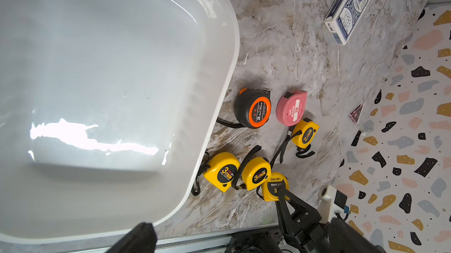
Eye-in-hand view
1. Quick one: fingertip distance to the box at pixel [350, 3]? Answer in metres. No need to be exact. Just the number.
0.39
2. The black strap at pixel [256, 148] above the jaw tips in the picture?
yes
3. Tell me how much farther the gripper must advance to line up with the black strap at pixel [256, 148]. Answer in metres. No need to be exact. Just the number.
0.21
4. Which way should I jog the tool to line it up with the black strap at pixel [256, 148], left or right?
right
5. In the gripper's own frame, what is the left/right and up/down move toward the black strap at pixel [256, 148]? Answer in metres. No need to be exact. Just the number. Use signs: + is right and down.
0.03, 0.09
